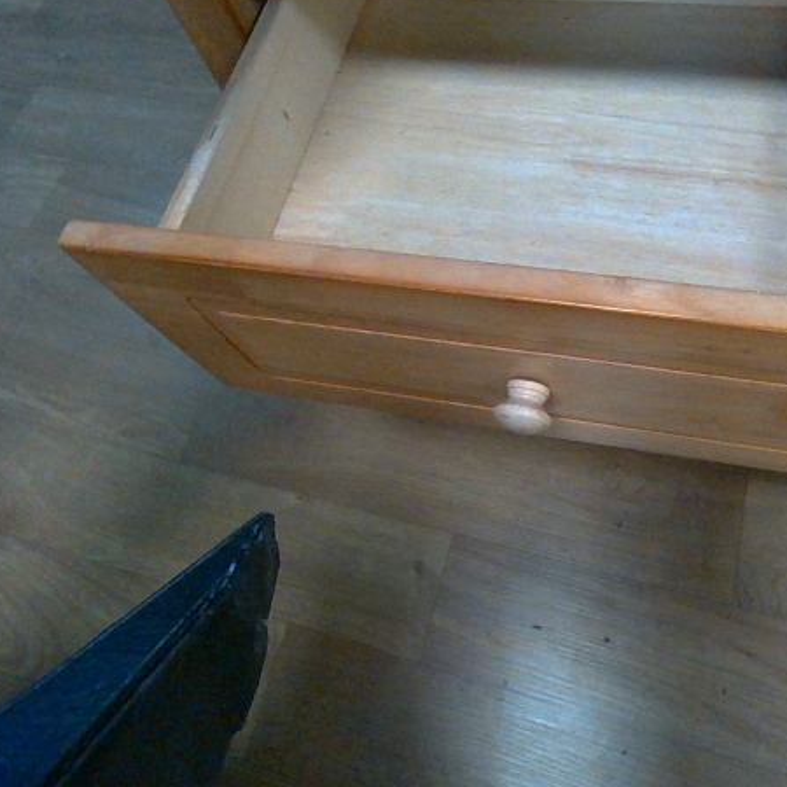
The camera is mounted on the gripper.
Input: What distance separates the drawer located at (691,196) from the round knob located at (520,415)? A rough figure will do.
Output: 7 inches
Input: Does the round knob measure less than 0.3 inches from side to side? (yes/no)
Output: no
Input: What's the distance to the drawer located at (691,196) from the camera position? A rough figure will do.
Output: 15 inches
